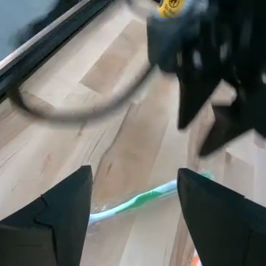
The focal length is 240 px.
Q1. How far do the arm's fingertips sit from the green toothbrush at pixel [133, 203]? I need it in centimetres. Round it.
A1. ~14cm

